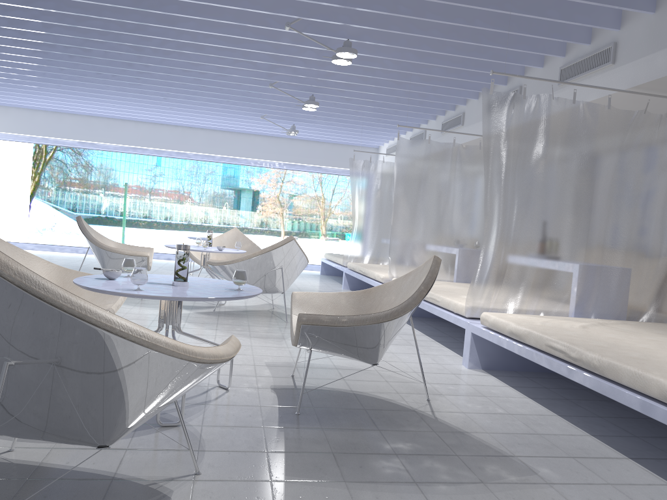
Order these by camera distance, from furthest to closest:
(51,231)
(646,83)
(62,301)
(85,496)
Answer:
1. (51,231)
2. (646,83)
3. (85,496)
4. (62,301)

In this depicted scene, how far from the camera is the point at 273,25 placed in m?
4.77

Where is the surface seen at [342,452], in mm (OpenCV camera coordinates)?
(34, 776, 2209)

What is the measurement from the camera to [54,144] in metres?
10.2

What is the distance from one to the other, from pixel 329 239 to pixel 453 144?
6.91 meters

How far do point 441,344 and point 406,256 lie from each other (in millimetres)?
1594

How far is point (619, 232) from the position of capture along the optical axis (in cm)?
405

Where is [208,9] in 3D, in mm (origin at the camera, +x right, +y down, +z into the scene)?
(-1009, -1948, 4675)

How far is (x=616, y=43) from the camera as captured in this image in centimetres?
419

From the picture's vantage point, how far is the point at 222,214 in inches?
488

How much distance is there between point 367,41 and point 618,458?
3752 mm

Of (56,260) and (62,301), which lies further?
(56,260)

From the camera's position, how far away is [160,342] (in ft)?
4.68

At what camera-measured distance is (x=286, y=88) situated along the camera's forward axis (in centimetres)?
689

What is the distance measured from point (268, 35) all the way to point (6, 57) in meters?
3.58

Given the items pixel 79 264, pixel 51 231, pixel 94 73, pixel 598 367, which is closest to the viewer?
pixel 598 367

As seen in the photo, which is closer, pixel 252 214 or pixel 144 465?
pixel 144 465

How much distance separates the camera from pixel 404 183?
19.7 feet

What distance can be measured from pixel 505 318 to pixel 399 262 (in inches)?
103

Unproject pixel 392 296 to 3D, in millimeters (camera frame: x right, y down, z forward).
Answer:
(320, 253, 3140)

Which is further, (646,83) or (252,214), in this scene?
(252,214)

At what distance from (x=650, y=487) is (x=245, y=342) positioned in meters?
2.65

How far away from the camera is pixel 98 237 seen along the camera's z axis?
5.97 m
